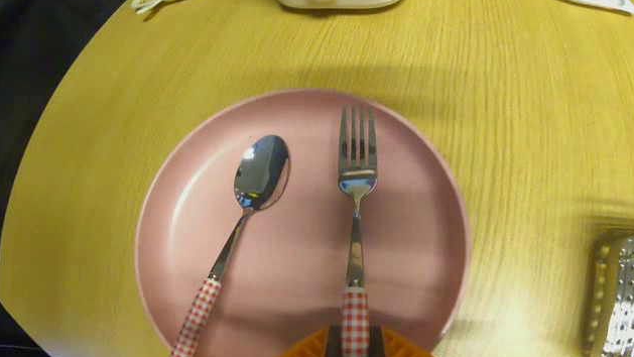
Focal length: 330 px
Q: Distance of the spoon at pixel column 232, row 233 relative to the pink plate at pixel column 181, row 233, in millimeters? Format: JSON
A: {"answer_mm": 42}
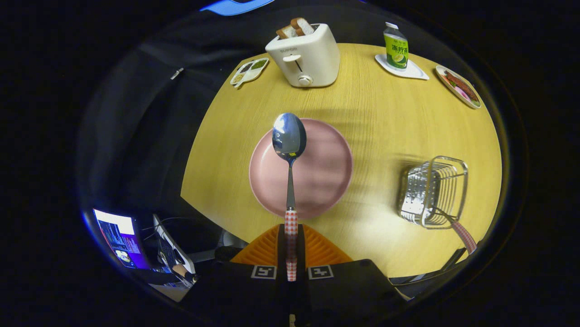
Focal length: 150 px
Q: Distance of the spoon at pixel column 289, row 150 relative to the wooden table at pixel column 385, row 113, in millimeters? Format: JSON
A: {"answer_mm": 233}
